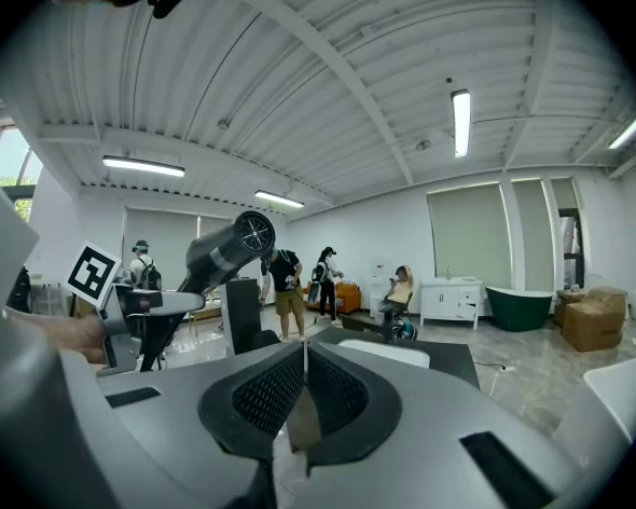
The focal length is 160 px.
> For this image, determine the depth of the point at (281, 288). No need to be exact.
88 in
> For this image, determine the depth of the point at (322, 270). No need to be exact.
121 in
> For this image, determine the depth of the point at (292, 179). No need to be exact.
116 in
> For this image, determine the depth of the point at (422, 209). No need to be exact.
116 in
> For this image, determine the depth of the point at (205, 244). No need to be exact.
7 in
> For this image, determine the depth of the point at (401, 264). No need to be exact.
124 in
